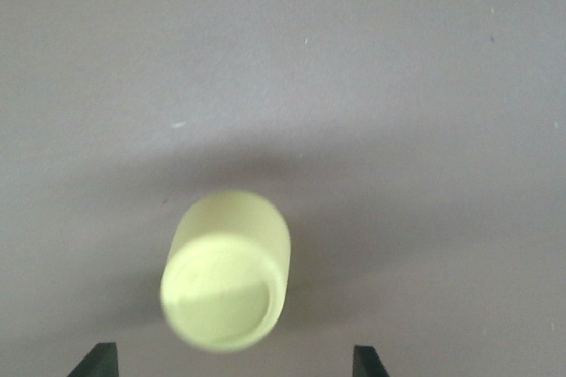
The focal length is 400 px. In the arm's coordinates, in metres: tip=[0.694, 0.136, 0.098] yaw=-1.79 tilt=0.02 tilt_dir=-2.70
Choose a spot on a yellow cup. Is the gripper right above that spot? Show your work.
Yellow cup: at (225, 275)
Spot straight below the gripper: (241, 335)
Offset right in the picture: about -0.006 m
Offset up in the picture: about 0.028 m
Picture right, in the arm's axes = (cos(yaw), sin(yaw)) = (cos(-1.79), sin(-1.79)) = (-0.217, -0.976)
Picture up, in the arm's axes = (-sin(yaw), cos(yaw)) = (0.976, -0.217)
Move = offset right * picture right + offset up * picture up = -0.006 * (-0.217, -0.976) + 0.028 * (0.976, -0.217) = (0.029, 0.000) m
Goal = tip + move = (0.694, 0.136) + (0.029, 0.000) = (0.723, 0.136) m
Distance to move = sqrt(0.029^2 + 0.000^2) = 0.029 m
Lined up (within 0.02 m)? 0.029 >= 0.02, so no
